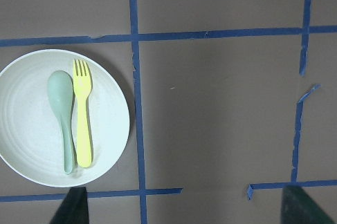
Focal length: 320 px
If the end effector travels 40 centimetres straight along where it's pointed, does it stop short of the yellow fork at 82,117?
Nope.
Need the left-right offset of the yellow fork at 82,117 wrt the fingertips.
Left by 0.129 metres.
